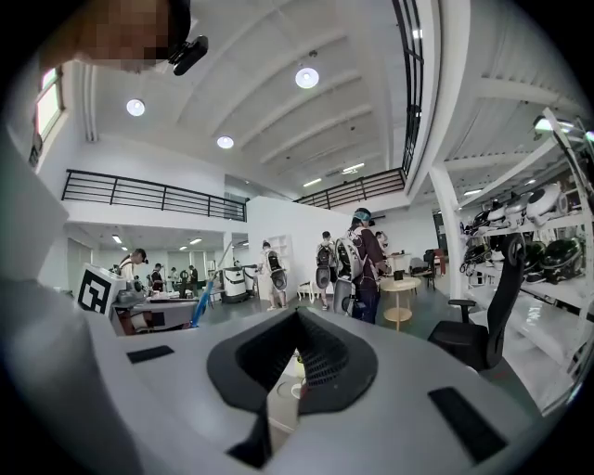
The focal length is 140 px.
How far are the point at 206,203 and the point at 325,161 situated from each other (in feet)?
20.150

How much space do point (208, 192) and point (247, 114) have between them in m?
3.228

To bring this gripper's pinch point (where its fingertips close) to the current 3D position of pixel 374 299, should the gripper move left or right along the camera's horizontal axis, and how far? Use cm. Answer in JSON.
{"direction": "right", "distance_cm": 77.3}

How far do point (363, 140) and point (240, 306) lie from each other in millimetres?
8239

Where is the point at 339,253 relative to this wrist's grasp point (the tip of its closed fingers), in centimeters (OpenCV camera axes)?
(47.4, 10.8, 142.1)

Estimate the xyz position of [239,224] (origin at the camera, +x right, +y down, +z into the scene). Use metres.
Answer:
(-2.222, -0.592, 5.187)

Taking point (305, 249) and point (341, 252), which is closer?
point (341, 252)

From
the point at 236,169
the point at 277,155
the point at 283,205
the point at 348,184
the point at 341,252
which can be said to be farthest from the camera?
the point at 277,155

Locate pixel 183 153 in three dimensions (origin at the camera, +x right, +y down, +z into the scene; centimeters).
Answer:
(-420.5, -317.0, 384.2)

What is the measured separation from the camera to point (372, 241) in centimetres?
129.6

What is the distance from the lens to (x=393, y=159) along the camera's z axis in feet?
19.229

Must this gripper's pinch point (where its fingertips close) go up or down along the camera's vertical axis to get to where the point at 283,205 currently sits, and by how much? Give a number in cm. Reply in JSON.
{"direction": "up", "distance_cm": 113.1}

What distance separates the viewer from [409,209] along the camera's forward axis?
4.380 metres

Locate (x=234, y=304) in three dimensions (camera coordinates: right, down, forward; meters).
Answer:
(-1.843, 1.916, 3.694)

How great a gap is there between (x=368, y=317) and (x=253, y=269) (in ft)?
13.562

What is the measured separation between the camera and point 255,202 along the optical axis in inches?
202.67

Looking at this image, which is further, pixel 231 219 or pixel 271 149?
pixel 271 149

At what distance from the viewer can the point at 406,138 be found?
2.611m

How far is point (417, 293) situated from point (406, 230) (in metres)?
2.816

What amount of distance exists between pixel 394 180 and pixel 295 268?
445.1 centimetres

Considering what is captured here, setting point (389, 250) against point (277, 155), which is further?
point (277, 155)

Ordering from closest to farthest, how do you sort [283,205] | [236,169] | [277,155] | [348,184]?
1. [283,205]
2. [348,184]
3. [236,169]
4. [277,155]

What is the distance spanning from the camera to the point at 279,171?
24.714 ft

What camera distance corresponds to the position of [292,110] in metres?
4.090

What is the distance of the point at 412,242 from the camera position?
169.83 inches

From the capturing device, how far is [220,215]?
4.865 metres

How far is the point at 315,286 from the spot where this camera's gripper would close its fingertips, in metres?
3.682
